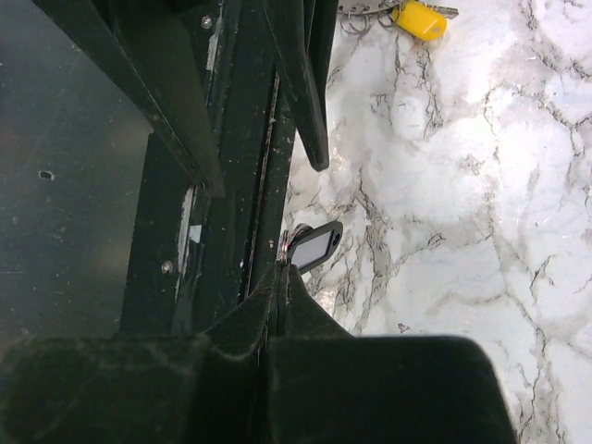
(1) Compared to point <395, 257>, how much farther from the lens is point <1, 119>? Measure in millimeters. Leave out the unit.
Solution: 161
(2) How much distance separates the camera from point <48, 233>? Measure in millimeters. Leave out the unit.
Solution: 391
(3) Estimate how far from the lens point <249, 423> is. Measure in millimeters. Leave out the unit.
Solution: 64
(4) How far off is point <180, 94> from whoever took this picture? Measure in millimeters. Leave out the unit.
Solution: 127
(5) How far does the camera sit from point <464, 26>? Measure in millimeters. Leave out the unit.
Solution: 276
